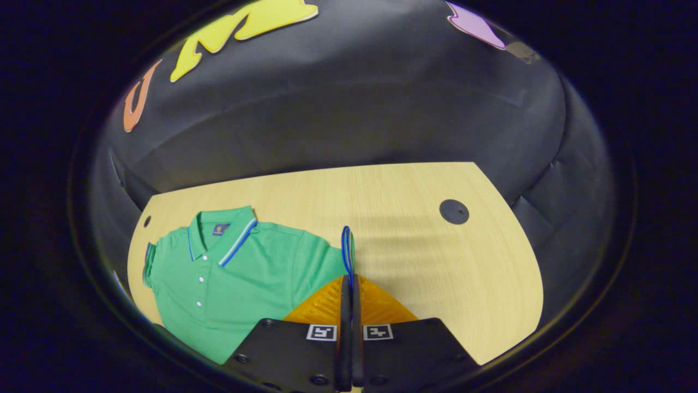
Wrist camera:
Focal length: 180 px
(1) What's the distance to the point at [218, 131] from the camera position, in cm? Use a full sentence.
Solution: The distance from the camera to the point at [218, 131] is 25.2 cm.
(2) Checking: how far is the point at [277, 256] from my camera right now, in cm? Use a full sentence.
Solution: The distance between the lens and the point at [277, 256] is 22.0 cm.
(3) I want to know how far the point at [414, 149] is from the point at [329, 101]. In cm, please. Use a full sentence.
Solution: A string stretched from the point at [414, 149] to the point at [329, 101] would measure 19.9 cm.
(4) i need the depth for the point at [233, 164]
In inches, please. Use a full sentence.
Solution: The depth of the point at [233, 164] is 13.0 in.
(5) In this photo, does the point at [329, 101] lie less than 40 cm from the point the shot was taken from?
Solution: yes
